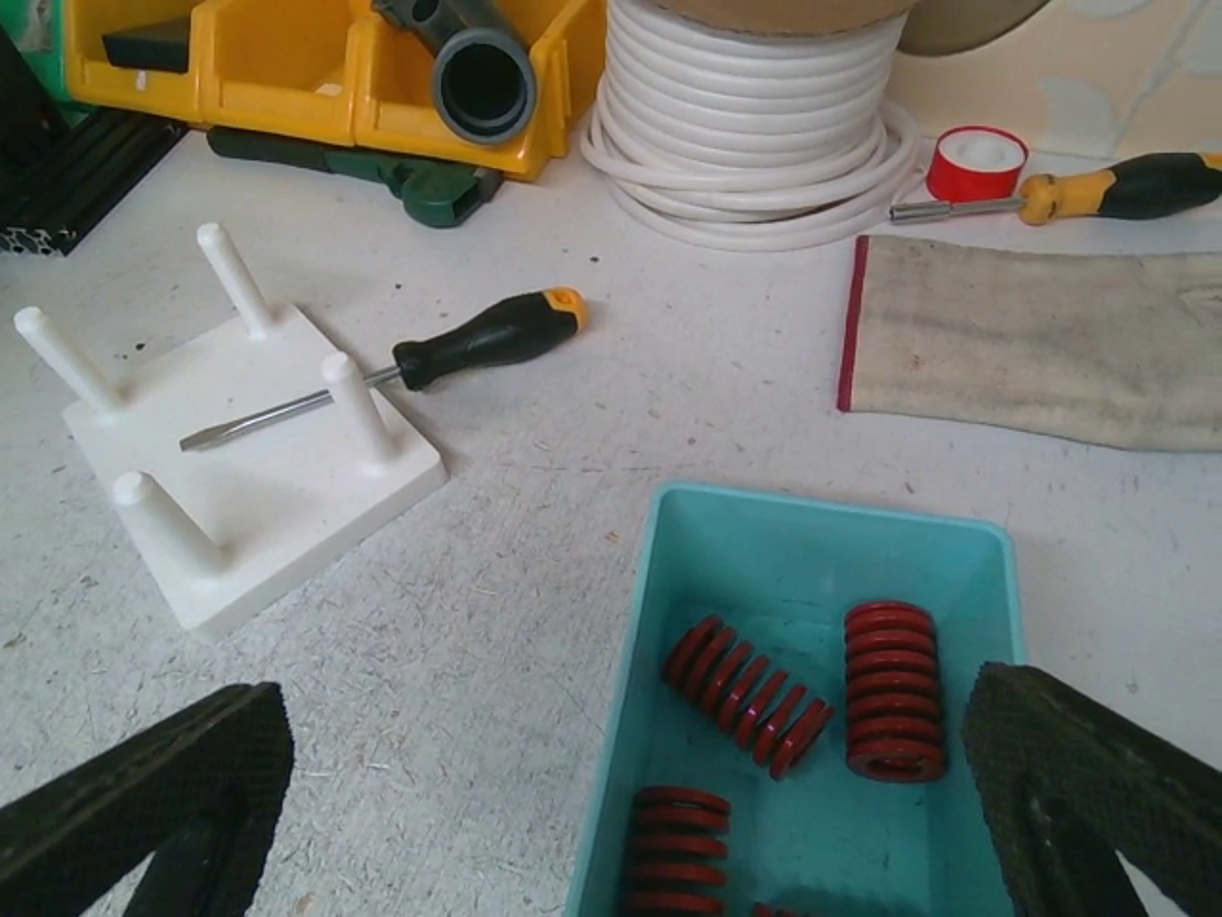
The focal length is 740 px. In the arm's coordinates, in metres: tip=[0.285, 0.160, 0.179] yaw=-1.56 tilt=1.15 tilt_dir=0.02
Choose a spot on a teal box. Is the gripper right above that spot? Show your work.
Teal box: pixel (829, 841)
Spot straight below the gripper: (632, 899)
Offset right in the image ≈ 0.062 m
Offset up in the image ≈ 0.018 m
Image right, in the arm's axes = (cos(yaw), sin(yaw)) = (cos(-1.56), sin(-1.56)) = (0.011, -1.000)
Image up, in the arm's axes = (-sin(yaw), cos(yaw)) = (1.000, 0.011)
Move = offset right · image right + offset up · image up = 0.062 · (0.011, -1.000) + 0.018 · (1.000, 0.011) = (0.019, -0.062) m
New position = tip + move = (0.285, 0.160) + (0.019, -0.062) = (0.304, 0.098) m
Length of the move = √(0.019² + (-0.062)²) = 0.065 m
Lined up (within 0.02 m)? 0.065 ≥ 0.02, so no
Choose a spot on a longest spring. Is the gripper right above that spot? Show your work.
Longest spring: pixel (673, 874)
Spot straight below the gripper: (632, 899)
Offset right in the image ≈ 0.012 m
Offset up in the image ≈ 0.006 m
Image right, in the arm's axes = (cos(yaw), sin(yaw)) = (cos(-1.56), sin(-1.56)) = (0.011, -1.000)
Image up, in the arm's axes = (-sin(yaw), cos(yaw)) = (1.000, 0.011)
Move = offset right · image right + offset up · image up = 0.012 · (0.011, -1.000) + 0.006 · (1.000, 0.011) = (0.006, -0.012) m
New position = tip + move = (0.285, 0.160) + (0.006, -0.012) = (0.291, 0.148) m
Length of the move = √(0.006² + (-0.012)²) = 0.013 m
Lined up (within 0.02 m)? 0.013 < 0.02, so yes
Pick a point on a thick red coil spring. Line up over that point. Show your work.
Thick red coil spring: pixel (715, 673)
Spot straight below the gripper: (632, 899)
Offset right in the image ≈ 0.028 m
Offset up in the image ≈ 0.064 m
Image right, in the arm's axes = (cos(yaw), sin(yaw)) = (cos(-1.56), sin(-1.56)) = (0.011, -1.000)
Image up, in the arm's axes = (-sin(yaw), cos(yaw)) = (1.000, 0.011)
Move = offset right · image right + offset up · image up = 0.028 · (0.011, -1.000) + 0.064 · (1.000, 0.011) = (0.064, -0.027) m
New position = tip + move = (0.285, 0.160) + (0.064, -0.027) = (0.349, 0.133) m
Length of the move = √(0.064² + (-0.027)²) = 0.069 m
Lined up already (within 0.02 m)? 0.069 ≥ 0.02, so no
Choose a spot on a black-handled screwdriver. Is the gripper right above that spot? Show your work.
Black-handled screwdriver: pixel (524, 325)
Spot straight below the gripper: (632, 899)
Offset right in the image ≈ -0.048 m
Offset up in the image ≈ 0.235 m
Image right, in the arm's axes = (cos(yaw), sin(yaw)) = (cos(-1.56), sin(-1.56)) = (0.011, -1.000)
Image up, in the arm's axes = (-sin(yaw), cos(yaw)) = (1.000, 0.011)
Move = offset right · image right + offset up · image up = -0.048 · (0.011, -1.000) + 0.235 · (1.000, 0.011) = (0.234, 0.051) m
New position = tip + move = (0.285, 0.160) + (0.234, 0.051) = (0.519, 0.211) m
Length of the move = √(0.234² + 0.051²) = 0.239 m
Lined up (within 0.02 m)? 0.239 ≥ 0.02, so no
